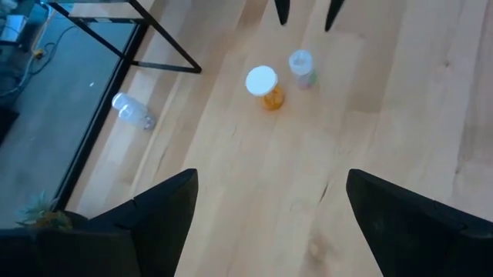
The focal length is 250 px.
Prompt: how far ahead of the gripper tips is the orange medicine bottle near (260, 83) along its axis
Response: Looks like 26.3 cm.

